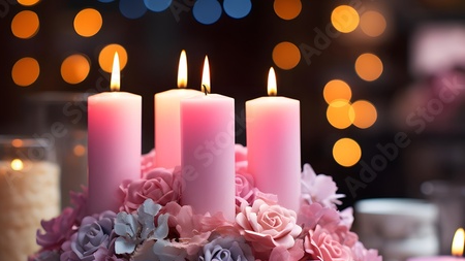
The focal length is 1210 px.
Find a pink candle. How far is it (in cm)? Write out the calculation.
Location: (209, 153)
Endpoints: (205, 60), (211, 213)
Span in the image = √((211 - 205)² + (213 - 60)²) = 153 px
True span ≈ 11.4 cm
Depth = focal length · true span / span in the image = 1210 · 11.4 / 153 = 90.2 cm
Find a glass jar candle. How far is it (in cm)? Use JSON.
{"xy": [14, 201], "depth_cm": 119.0}
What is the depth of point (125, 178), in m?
0.951
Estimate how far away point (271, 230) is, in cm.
87.9
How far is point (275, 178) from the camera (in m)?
0.933
